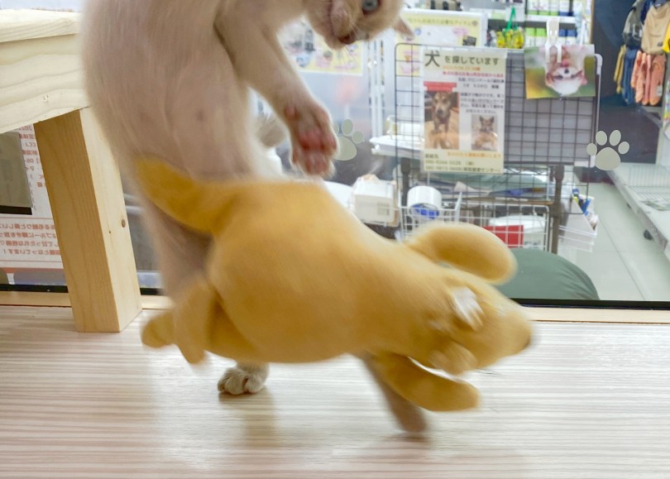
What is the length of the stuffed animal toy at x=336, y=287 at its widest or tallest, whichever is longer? 25.9 cm
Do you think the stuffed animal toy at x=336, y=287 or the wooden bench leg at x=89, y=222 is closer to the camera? the stuffed animal toy
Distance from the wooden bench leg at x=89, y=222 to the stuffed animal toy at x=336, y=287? 32.6 cm
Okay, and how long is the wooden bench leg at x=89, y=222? 19.5 cm
